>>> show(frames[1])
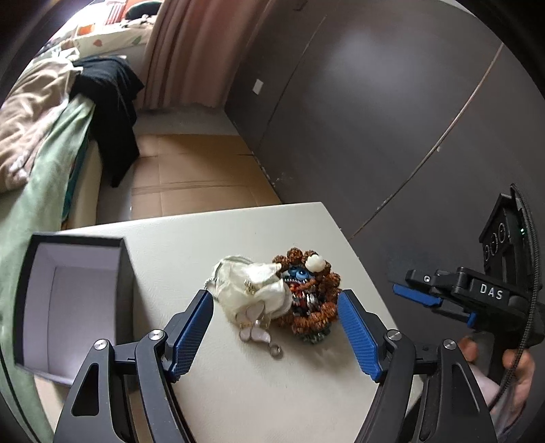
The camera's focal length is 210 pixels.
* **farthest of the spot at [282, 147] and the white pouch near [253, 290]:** the spot at [282, 147]
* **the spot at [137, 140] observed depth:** 90.6 centimetres
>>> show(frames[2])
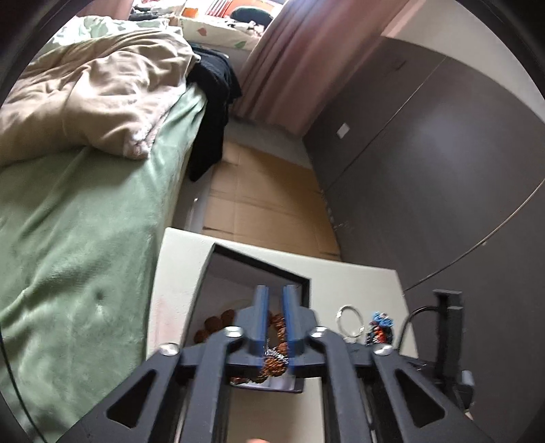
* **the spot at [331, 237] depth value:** 110.6 centimetres
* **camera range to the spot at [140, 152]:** 24.8 centimetres
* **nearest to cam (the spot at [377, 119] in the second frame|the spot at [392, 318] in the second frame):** the spot at [392, 318] in the second frame
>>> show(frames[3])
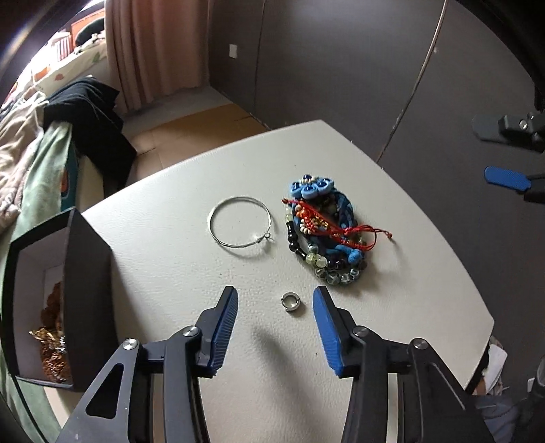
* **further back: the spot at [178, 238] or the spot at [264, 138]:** the spot at [264, 138]
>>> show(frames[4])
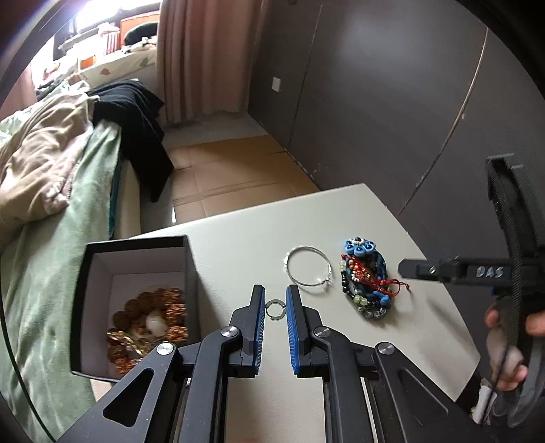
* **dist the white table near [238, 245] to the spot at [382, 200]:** 64.8 centimetres
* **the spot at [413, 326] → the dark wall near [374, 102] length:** 71.0 centimetres
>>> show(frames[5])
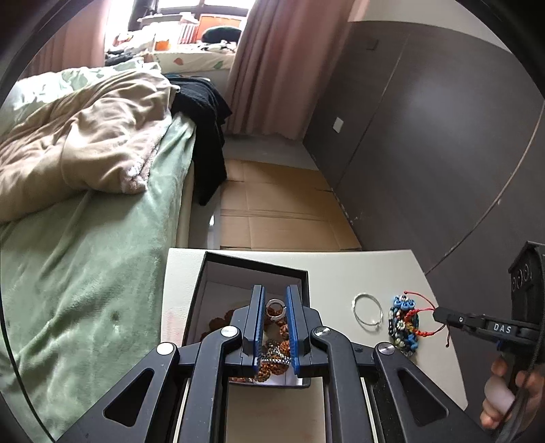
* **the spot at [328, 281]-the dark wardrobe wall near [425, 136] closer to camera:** the spot at [328, 281]
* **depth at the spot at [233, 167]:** 119.2 centimetres
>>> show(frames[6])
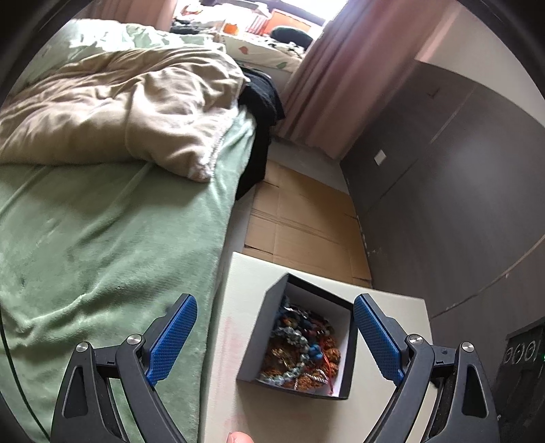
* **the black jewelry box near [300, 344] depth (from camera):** 20.0 centimetres
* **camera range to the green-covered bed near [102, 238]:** 19.7 centimetres
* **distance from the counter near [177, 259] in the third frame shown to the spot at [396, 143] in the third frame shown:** 60.7 centimetres
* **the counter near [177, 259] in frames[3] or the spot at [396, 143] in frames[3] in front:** the counter near [177, 259] in frames[3]
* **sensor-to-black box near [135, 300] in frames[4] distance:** 15.2 centimetres
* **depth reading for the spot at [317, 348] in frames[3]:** 12.6 centimetres
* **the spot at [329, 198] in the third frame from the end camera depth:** 29.9 centimetres
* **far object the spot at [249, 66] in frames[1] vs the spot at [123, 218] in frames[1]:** the spot at [249, 66] in frames[1]
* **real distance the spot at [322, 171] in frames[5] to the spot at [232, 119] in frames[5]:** 74.8 centimetres
